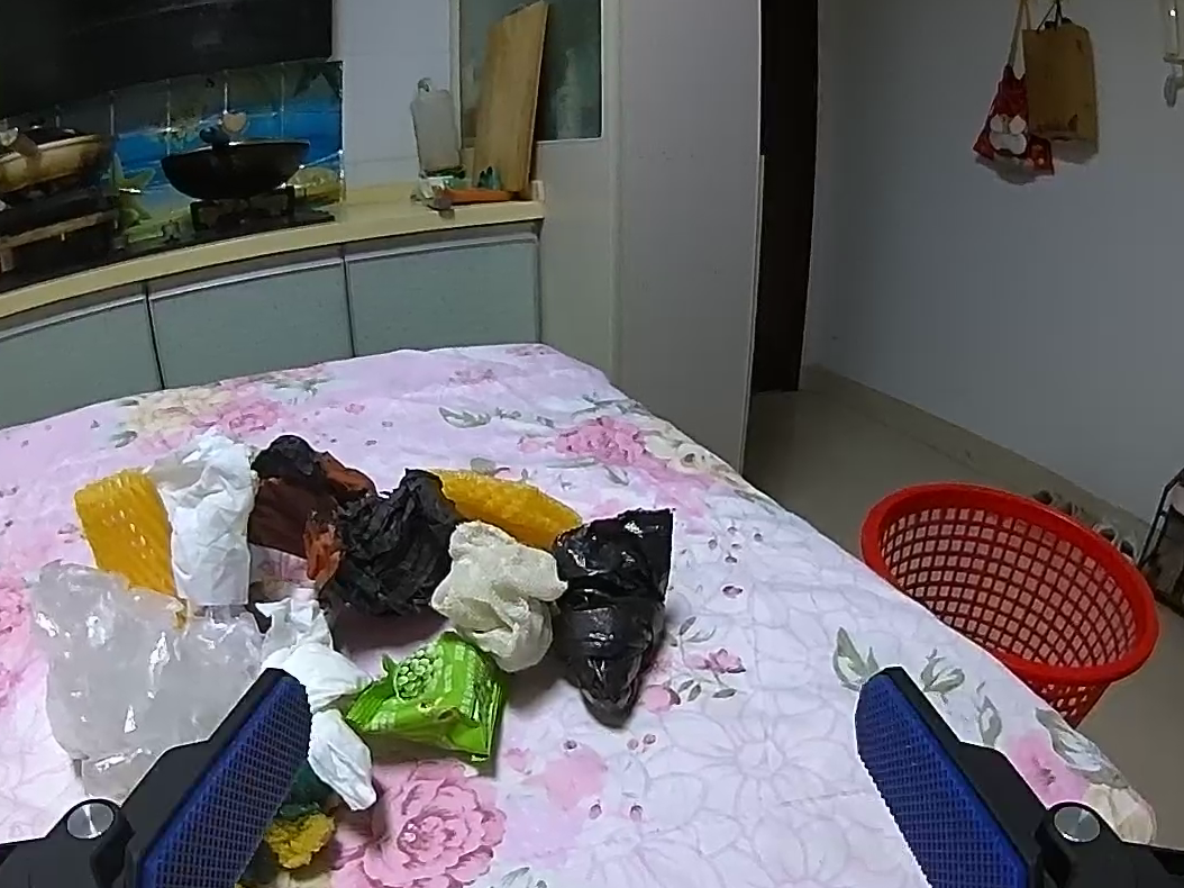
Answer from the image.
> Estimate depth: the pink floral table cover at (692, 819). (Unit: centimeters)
20.2
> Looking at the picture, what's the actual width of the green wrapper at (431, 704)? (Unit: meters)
0.048
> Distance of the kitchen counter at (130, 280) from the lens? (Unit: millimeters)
958
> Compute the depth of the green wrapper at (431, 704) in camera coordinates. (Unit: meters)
0.223
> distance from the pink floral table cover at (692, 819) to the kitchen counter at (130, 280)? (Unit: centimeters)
118.6
